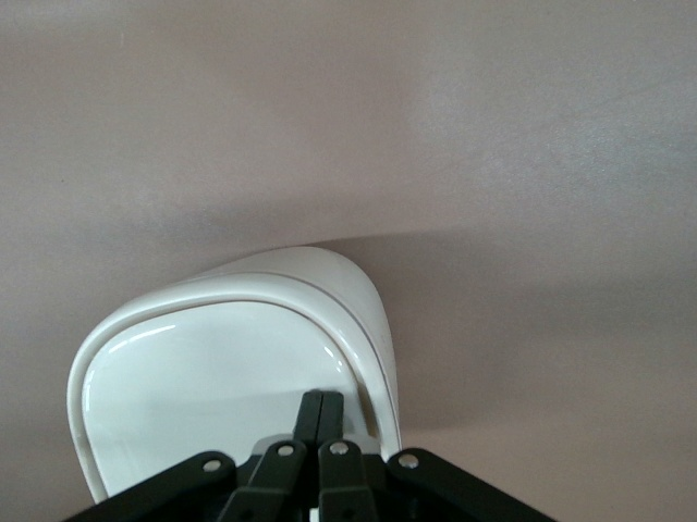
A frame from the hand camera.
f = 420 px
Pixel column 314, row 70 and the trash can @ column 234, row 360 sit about 19.8 centimetres from each other.
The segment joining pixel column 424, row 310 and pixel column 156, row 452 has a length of 18.1 centimetres.
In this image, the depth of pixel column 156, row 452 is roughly 17.0 centimetres.
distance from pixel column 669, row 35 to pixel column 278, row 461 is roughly 30.7 centimetres
